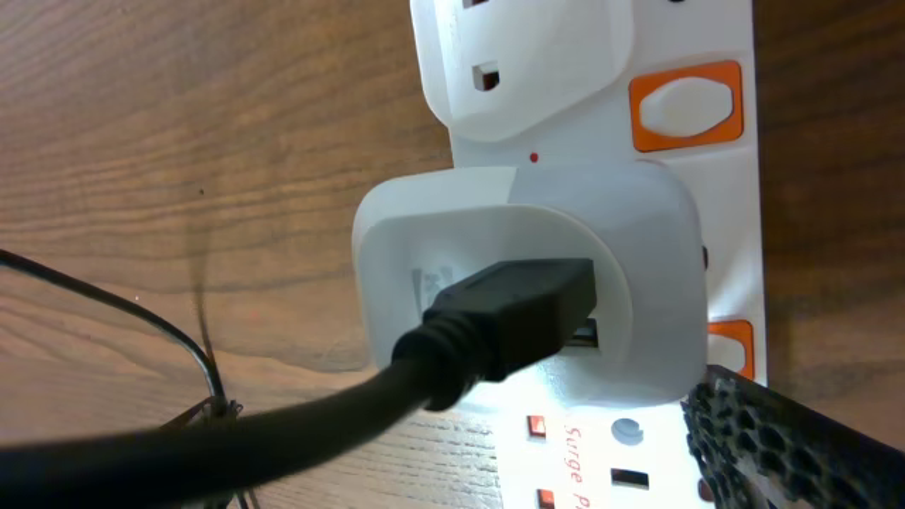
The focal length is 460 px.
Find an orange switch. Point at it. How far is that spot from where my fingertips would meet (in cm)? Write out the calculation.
Where the fingertips would meet: pixel (447, 420), depth: about 9.5 cm
Orange switch: pixel (704, 84), depth: about 8.9 cm
Ahead = object depth - fingertip depth = 8.9 - 9.5 = -0.6 cm
Right of the fingertips: about 5.0 cm
Down from the fingertips: about -6.8 cm
Distance = sqrt(ahead^2 + right^2 + down^2) = sqrt((-0.6)^2 + 5.0^2 + (-6.8)^2) = 8.5 cm
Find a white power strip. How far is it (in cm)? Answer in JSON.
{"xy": [588, 465], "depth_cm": 11.3}
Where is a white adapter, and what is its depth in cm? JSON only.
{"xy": [450, 221], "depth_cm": 8.0}
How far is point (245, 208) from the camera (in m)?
0.183
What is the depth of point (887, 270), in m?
0.099
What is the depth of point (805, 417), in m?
0.068
